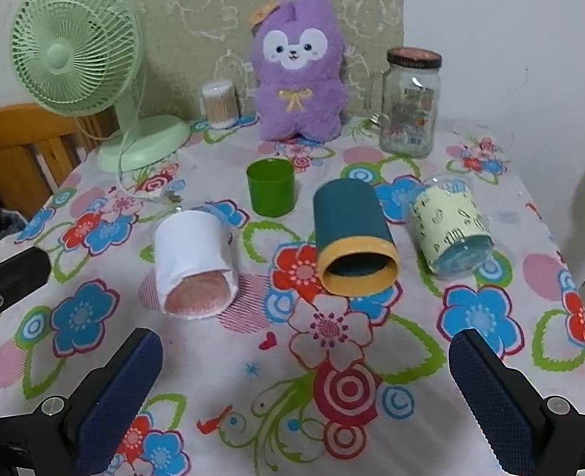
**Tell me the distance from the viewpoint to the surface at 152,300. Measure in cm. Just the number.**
29.9

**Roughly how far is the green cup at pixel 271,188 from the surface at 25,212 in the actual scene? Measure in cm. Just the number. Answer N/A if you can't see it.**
89.9

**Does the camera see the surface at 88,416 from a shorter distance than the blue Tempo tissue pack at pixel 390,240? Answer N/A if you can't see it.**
N/A

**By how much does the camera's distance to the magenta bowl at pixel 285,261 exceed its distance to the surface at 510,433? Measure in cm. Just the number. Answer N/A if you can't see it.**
N/A

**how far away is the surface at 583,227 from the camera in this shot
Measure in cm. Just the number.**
62.0

